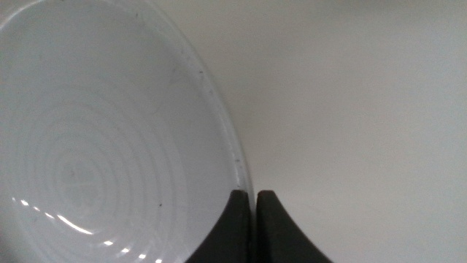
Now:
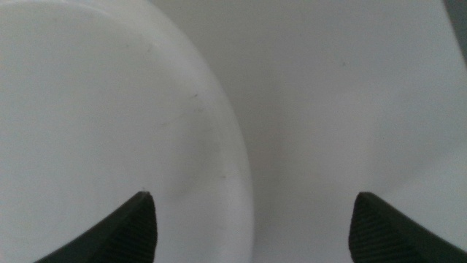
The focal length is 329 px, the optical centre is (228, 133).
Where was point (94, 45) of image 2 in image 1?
out of view
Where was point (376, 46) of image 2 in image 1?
out of view
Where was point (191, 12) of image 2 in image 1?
out of view
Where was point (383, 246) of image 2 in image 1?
on the gripper
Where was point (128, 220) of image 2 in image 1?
on the gripper
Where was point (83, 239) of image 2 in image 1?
on the gripper
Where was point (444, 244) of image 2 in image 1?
on the gripper
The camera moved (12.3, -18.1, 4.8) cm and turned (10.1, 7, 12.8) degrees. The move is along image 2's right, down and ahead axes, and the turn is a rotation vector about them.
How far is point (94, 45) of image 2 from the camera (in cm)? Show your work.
In image 1: out of view, so can't triangulate
Depth ~ 14.4 cm
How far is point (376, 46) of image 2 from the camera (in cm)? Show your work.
In image 1: out of view, so can't triangulate
Depth ~ 13.5 cm
